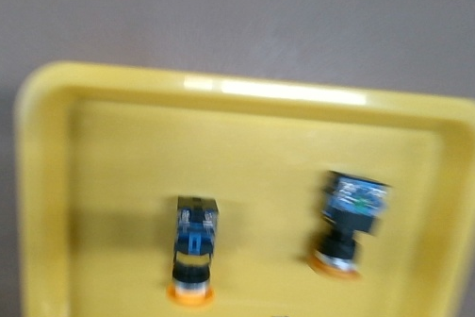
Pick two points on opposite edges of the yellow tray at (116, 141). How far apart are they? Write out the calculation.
True size ≈ 33.3 cm
Opposite edges: (21, 226), (468, 264)
Size in pixels = √((468 - 21)² + (264 - 226)²) = 449 px
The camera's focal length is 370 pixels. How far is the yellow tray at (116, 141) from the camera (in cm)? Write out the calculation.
Distance = focal length · true size / size in pixels = 370 · 33.3 / 449 = 27.4 cm
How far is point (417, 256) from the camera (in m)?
0.295
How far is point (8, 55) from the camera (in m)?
0.258
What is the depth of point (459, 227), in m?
0.267
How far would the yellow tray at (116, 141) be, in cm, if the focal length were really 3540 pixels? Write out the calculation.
Distance = focal length · true size / size in pixels = 3540 · 33.3 / 449 = 262.5 cm
